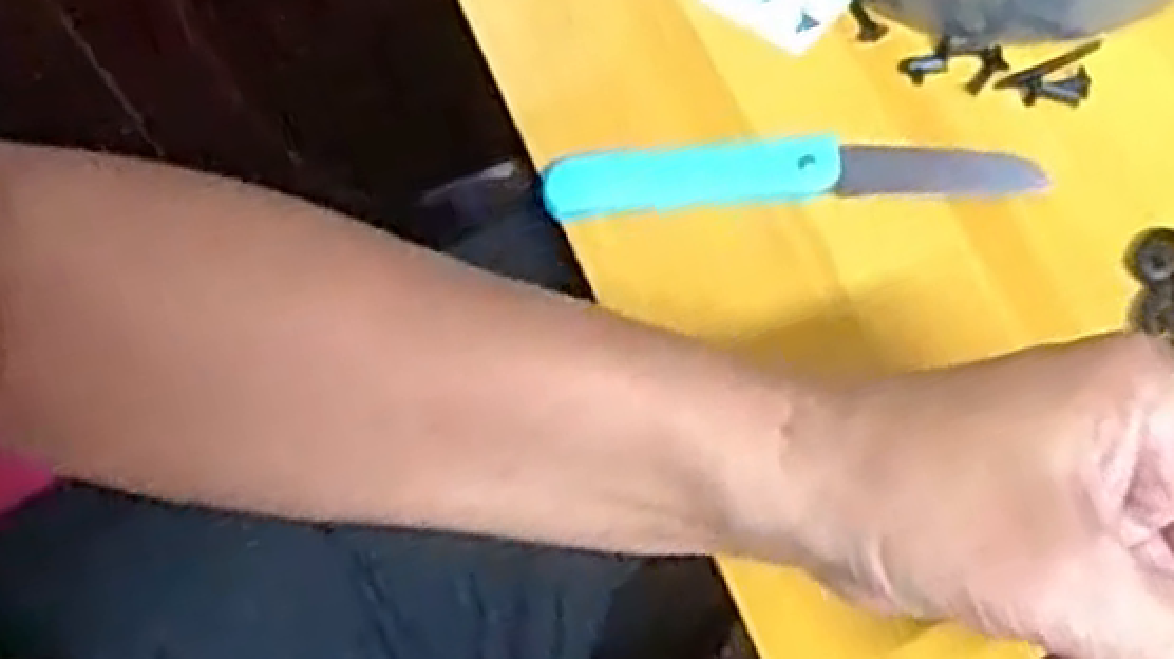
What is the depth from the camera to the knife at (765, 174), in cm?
50.1
